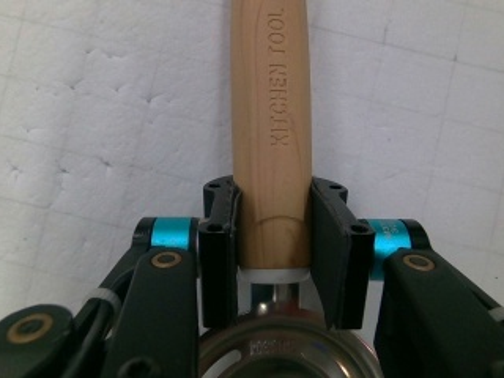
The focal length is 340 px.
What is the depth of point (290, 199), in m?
0.084
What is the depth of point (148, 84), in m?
0.112
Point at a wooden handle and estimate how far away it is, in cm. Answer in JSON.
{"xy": [270, 40], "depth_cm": 8.5}
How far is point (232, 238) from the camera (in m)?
0.071
